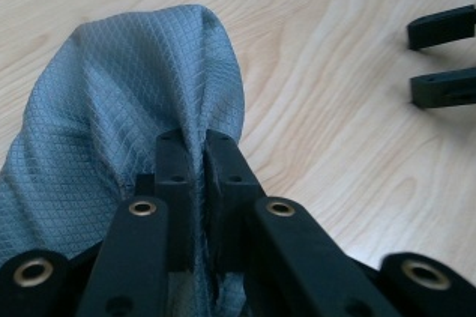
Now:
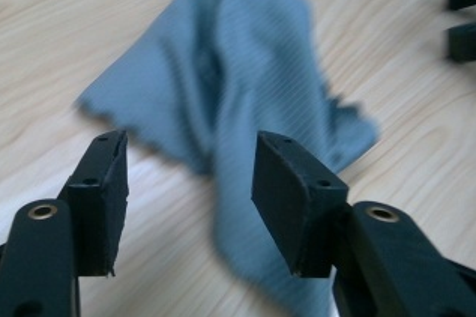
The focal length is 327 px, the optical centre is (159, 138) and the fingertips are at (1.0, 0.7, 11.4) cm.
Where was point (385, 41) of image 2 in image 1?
[355, 86]
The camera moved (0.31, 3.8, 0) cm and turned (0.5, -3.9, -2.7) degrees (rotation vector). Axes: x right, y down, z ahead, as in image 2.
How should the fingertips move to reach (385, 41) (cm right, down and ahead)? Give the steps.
Match in image 1: (355, 86)
Lens distortion: small
Without the rotation = (355, 86) rotated by (-0.5, 3.9, 2.7) degrees = (389, 97)
Shift in y = 97 - 41 = 56 px
Pixels from centre = 97 - 138 = -41 px
Depth = (focal length * move down - pixels from centre * move ahead) / shift = (327 * 3.8 - (-41) * 0) / 56 = (1242.6 - 0) / 56 = 1242.6 / 56 = 22.2 cm
Right of the camera ≈ 15.5 cm
Down from the camera ≈ -6.7 cm
Offset = (right, down, depth) - fingertips = (15.5, -6.7, 22.2) - (1.0, 0.7, 11.4) = (14.5, -7.4, 10.8) cm
Between the fingers? no
